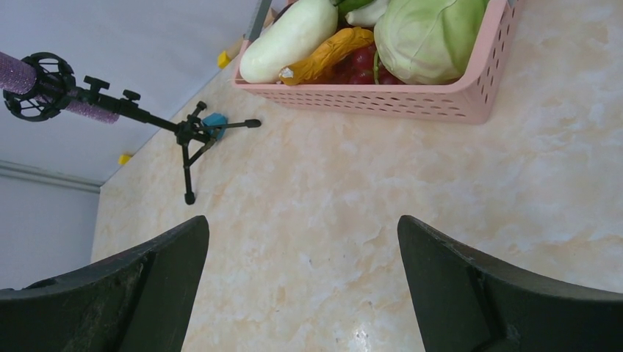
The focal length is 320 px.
Which side of the smooth white vegetable seen at column 305, row 26, right or left in the camera view, faces away from the pale green cabbage seen at column 425, row 28?
(1) left
(2) right
1
If this photo were mirrored by mistake, on which side of the pale green cabbage seen at column 425, row 28 would the smooth white vegetable seen at column 305, row 26 appear, left or right?
(1) right
(2) left
1
